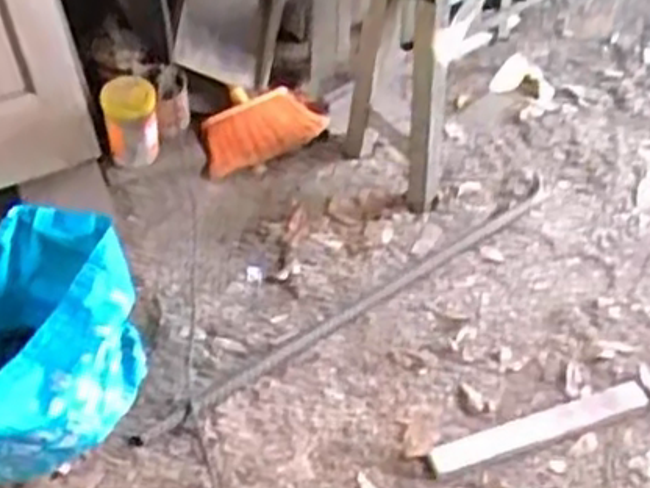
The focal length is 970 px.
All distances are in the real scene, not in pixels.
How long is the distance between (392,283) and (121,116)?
590 millimetres

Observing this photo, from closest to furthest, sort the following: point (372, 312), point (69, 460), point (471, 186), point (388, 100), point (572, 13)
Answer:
point (69, 460) → point (372, 312) → point (471, 186) → point (388, 100) → point (572, 13)

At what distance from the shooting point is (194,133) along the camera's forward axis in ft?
6.274

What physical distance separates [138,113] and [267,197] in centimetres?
30.9

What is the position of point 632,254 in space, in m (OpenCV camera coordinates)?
(0.616, 0.021, 1.912)

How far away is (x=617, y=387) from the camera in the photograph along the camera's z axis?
1669 millimetres

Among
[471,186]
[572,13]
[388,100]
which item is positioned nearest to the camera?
[471,186]

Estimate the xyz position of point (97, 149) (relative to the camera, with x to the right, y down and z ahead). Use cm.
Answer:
(-41.8, -17.4, 179.9)

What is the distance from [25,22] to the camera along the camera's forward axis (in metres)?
1.630

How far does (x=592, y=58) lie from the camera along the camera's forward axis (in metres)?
2.575

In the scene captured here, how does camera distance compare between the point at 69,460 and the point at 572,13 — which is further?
the point at 572,13

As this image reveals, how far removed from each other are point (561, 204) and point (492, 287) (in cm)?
30.9

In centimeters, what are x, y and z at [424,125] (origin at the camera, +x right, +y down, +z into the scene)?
(20.2, -23.9, 194.9)

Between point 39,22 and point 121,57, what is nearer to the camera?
point 39,22

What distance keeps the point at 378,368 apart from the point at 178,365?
34.4 cm

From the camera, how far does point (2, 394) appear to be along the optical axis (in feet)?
4.427

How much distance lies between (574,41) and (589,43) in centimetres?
4.4

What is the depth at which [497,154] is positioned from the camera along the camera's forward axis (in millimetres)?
2184

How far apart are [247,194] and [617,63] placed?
47.73 inches

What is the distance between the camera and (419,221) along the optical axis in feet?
6.380

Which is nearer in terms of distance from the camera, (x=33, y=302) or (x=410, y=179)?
(x=33, y=302)

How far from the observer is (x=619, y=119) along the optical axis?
2263 mm

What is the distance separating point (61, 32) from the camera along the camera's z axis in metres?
1.683
